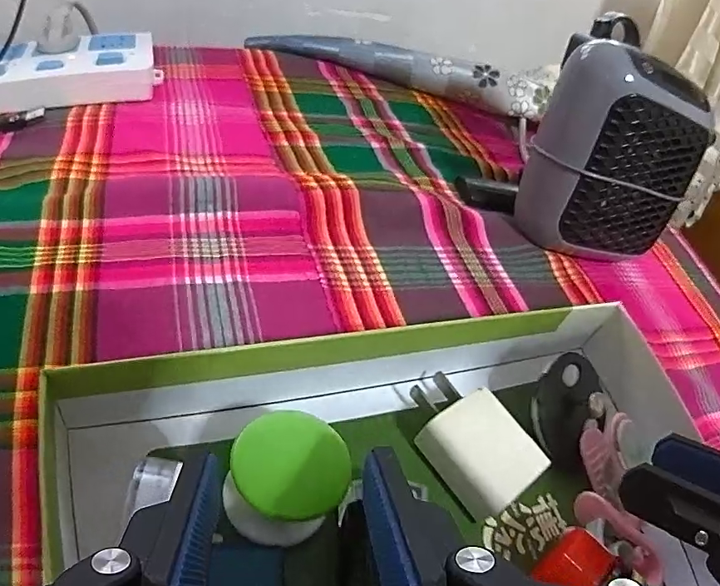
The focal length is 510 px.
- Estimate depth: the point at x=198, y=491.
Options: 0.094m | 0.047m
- 0.094m
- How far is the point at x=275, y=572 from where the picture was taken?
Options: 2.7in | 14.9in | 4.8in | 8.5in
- 4.8in
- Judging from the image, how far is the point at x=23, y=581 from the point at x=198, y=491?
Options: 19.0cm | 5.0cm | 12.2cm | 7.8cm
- 7.8cm
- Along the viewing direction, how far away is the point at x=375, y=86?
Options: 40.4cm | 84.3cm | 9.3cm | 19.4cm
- 40.4cm
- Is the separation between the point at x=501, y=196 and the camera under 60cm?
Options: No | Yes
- Yes
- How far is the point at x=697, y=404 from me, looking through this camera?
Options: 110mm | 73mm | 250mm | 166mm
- 250mm
